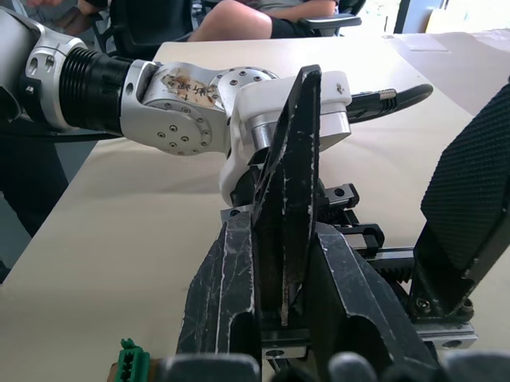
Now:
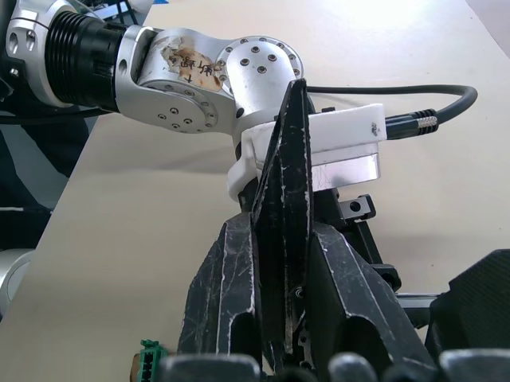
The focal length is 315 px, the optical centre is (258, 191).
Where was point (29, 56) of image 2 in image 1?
[46, 77]
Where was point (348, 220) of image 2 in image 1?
[335, 207]
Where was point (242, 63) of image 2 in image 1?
[231, 83]
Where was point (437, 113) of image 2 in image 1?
[396, 92]
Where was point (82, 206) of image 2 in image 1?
[75, 221]
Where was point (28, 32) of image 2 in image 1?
[48, 57]
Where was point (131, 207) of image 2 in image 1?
[125, 220]
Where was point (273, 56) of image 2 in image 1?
[258, 78]
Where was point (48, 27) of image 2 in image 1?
[66, 55]
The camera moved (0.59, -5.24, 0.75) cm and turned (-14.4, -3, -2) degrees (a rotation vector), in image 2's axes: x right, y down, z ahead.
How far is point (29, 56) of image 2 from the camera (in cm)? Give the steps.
In image 1: (46, 77)
Lens distortion: too large to triangulate
Depth by eye ≈ 17.8 cm
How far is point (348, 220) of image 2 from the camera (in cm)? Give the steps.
In image 1: (335, 207)
Lens distortion: small
Without the rotation = (335, 207) rotated by (14.4, 3, 2) degrees = (355, 130)
Disparity in y = 130 - 220 = -90 px
Pixels from centre = 130 - 191 = -61 px
Depth = (focal length * move down - pixels from centre * move ahead) / disparity = (315 * (-5.24) - (-61) * 0.75) / (-90) = (-1650.6 - (-45.75)) / (-90) = -1604.85 / (-90) = 17.8 cm
